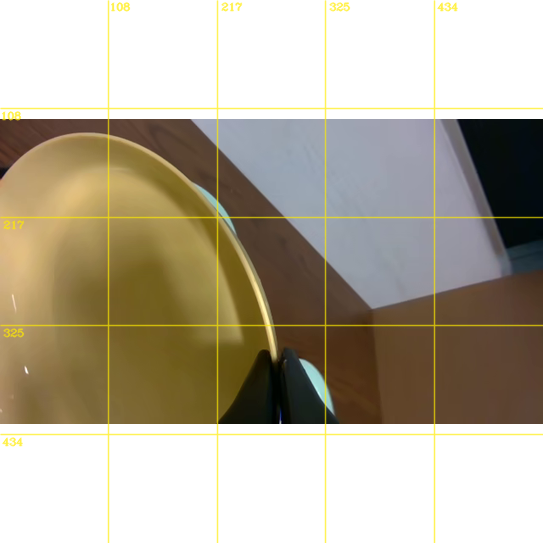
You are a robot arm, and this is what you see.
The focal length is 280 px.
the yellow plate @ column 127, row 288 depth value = 0.126 m
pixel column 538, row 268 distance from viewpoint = 0.736 m
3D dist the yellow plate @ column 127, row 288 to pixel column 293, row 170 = 0.544 m
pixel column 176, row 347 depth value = 0.120 m
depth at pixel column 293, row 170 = 0.605 m
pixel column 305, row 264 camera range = 0.712 m
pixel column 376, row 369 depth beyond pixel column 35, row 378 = 0.680 m
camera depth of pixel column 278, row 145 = 0.565 m
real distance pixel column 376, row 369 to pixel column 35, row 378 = 0.845 m
